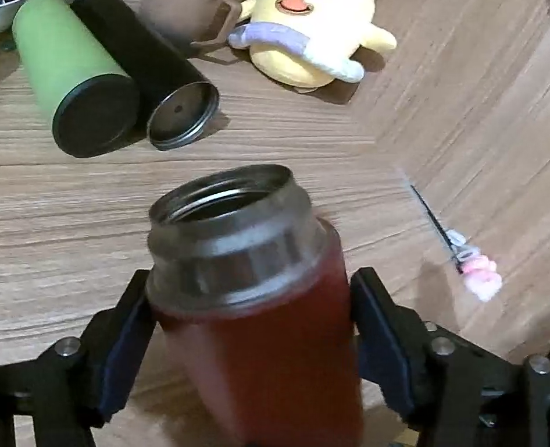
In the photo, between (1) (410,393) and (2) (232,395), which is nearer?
(1) (410,393)

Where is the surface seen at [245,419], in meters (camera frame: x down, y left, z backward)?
(0.064, 0.009, -0.103)

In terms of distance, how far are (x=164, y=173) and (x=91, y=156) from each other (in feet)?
0.182

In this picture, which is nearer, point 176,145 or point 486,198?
point 176,145

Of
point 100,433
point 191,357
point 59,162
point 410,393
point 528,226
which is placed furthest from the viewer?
point 528,226

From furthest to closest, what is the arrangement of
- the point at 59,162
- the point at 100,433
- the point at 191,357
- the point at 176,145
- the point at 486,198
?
the point at 486,198
the point at 176,145
the point at 59,162
the point at 100,433
the point at 191,357

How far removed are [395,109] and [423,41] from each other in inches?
3.80

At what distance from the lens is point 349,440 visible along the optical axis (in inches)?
4.91

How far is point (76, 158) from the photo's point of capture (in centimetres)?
21.8

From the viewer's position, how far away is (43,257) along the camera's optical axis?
16.5 cm

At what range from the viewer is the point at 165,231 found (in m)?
0.091

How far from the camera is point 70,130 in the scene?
0.196 m

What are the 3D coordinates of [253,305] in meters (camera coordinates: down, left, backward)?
(0.020, 0.005, -0.086)

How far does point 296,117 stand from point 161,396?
332mm

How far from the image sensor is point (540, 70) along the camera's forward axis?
0.271m

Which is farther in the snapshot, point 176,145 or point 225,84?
point 225,84

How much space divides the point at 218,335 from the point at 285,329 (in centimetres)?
1.7

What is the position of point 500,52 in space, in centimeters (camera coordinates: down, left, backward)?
(-17.9, -25.3, -30.2)

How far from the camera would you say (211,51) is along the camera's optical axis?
1.377 feet

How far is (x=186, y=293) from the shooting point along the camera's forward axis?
0.090 meters

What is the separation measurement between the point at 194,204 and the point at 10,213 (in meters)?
0.147

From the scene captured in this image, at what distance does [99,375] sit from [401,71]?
455mm

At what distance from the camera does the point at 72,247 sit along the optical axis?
17.8cm
